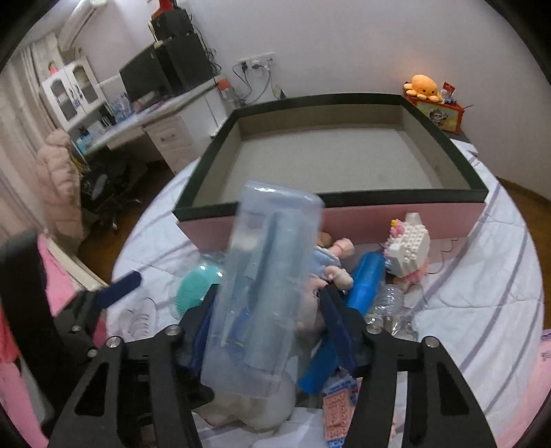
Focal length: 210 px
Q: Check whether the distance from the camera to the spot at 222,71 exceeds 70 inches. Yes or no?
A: no
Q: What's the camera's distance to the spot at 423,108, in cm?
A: Roughly 69.9 centimetres.
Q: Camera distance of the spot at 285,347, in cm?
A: Roughly 7.9 centimetres.
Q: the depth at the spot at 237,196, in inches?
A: Maybe 9.6 inches.
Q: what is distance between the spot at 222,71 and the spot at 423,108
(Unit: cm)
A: That's roughly 121.3 centimetres.
